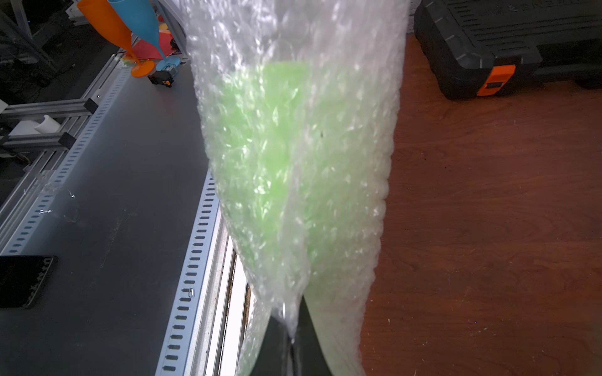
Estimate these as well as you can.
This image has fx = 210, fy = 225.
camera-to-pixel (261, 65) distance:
0.063 meters
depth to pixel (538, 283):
0.264 meters
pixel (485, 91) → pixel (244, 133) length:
0.510 meters
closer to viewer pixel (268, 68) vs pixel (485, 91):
Pixel (268, 68)
